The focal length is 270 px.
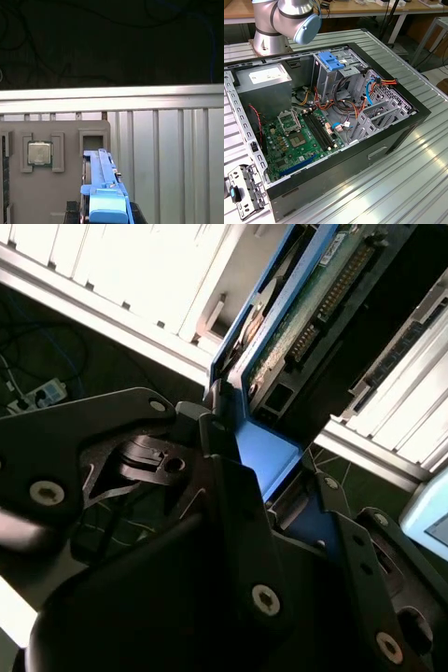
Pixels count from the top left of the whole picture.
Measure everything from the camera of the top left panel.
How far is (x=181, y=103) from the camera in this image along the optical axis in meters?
0.432

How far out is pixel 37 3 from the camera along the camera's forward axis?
1206 millimetres

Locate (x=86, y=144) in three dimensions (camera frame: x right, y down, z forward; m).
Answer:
(-0.037, 0.048, 0.395)

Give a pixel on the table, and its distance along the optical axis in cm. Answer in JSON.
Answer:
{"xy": [210, 168], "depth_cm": 44.1}

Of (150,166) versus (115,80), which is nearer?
(150,166)

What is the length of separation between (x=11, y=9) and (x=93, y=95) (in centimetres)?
99.8

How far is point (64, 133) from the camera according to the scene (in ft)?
1.325

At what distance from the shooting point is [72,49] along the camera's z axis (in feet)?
4.039

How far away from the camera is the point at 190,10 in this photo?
1.286 m

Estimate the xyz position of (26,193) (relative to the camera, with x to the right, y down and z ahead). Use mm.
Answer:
(-131, 125, 402)

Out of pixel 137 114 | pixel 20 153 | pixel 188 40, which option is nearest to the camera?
pixel 20 153

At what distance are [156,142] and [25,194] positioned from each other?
0.713 feet

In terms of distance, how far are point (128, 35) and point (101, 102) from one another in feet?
2.985

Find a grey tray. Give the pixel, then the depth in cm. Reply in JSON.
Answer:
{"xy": [47, 201], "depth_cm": 40.6}

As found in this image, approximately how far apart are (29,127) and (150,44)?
98.4cm

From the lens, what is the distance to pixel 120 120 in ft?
1.388

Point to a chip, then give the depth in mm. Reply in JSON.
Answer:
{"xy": [40, 152], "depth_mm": 391}

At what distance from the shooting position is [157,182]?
43.3 centimetres

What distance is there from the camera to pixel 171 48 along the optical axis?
128.5 centimetres

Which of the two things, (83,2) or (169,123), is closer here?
(169,123)
